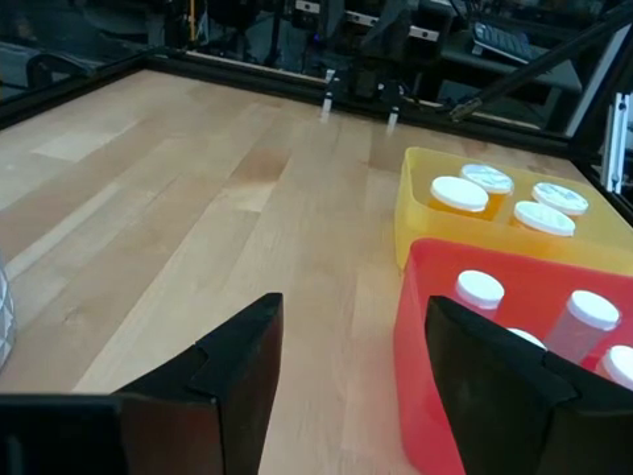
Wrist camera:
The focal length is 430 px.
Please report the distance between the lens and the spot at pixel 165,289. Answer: approx. 11.6 inches
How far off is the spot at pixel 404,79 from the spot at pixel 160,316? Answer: approx. 22.8 inches
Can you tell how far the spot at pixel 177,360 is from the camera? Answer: approx. 2.7 inches
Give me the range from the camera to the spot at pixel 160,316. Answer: approx. 10.8 inches
